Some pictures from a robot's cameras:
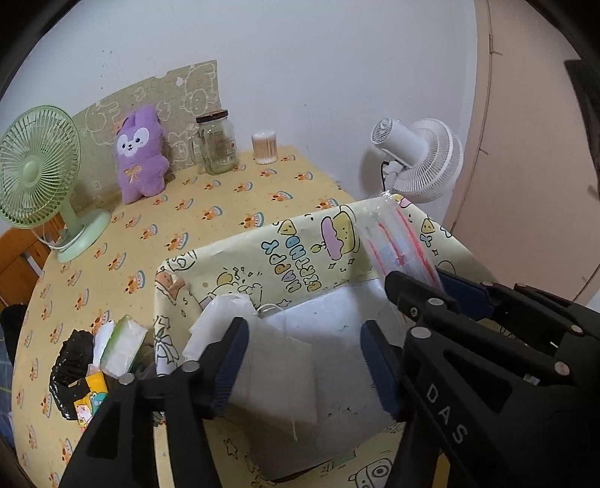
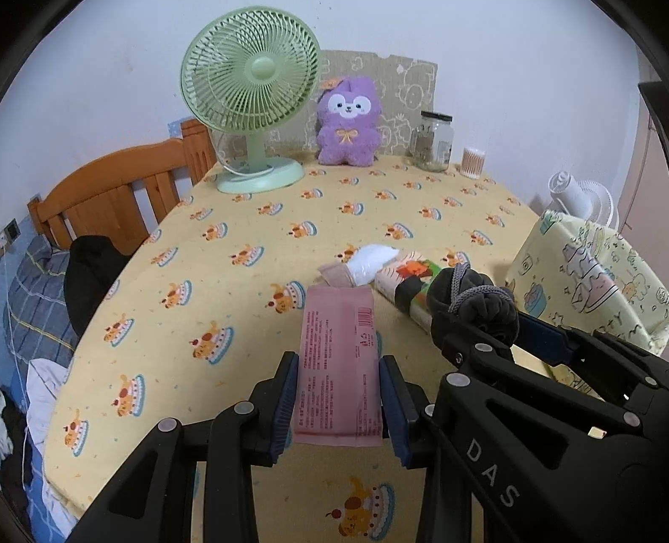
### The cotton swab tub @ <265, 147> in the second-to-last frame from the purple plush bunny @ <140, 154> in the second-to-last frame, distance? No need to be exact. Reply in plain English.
About 28 centimetres apart.

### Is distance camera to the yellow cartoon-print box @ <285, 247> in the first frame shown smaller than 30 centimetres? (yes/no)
yes

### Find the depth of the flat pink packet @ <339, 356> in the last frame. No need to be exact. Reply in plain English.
Estimated at 12 centimetres.

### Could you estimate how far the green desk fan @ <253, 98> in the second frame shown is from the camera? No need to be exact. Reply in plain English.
Roughly 29 centimetres.

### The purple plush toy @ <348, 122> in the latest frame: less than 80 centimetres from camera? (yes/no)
yes

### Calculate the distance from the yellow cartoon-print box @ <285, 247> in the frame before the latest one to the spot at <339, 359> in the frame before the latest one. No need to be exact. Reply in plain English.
About 10 centimetres.

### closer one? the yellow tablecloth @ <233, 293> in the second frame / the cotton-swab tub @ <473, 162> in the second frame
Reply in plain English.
The yellow tablecloth is nearer.

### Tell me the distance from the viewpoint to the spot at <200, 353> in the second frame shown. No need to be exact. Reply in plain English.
That's 18 centimetres.

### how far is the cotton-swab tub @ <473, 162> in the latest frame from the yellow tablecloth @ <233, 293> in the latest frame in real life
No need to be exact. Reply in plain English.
Estimated: 58 centimetres.

